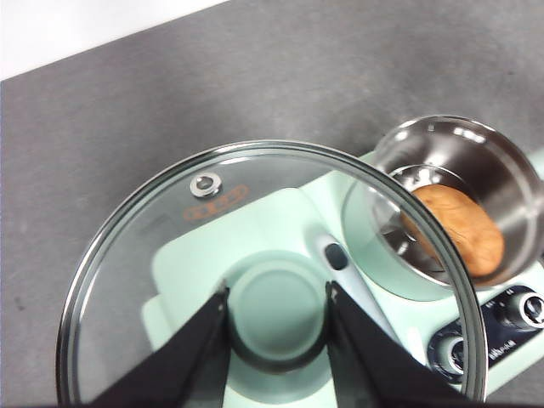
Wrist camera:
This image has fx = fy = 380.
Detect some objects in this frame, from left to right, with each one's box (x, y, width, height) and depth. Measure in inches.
1. mint green toy stove: [142, 173, 402, 234], 14.5 in
2. metal pot: [372, 116, 172, 171], 14.8 in
3. brown potato: [403, 184, 102, 93], 12.4 in

